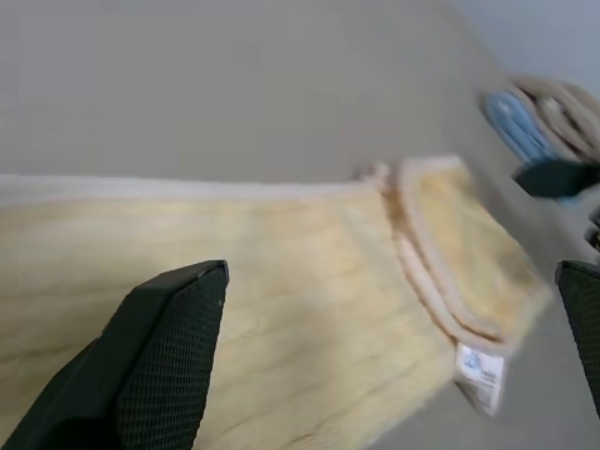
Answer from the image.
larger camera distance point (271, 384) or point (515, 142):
Point (515, 142).
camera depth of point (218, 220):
20.2 cm.
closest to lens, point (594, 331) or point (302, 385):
Point (594, 331).
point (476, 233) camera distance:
34.2 cm.
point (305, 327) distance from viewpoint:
19.6 cm.
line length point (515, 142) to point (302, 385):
48.3 cm.
